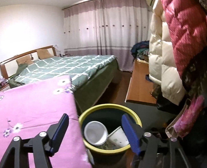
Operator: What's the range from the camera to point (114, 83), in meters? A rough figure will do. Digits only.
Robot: 2.3
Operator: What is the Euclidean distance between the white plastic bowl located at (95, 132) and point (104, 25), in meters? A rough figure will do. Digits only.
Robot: 3.1
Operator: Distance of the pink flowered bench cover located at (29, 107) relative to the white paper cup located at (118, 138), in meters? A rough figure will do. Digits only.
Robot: 0.4
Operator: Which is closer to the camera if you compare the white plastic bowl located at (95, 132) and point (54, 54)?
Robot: white plastic bowl located at (95, 132)
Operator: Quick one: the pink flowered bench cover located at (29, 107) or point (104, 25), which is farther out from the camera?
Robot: point (104, 25)
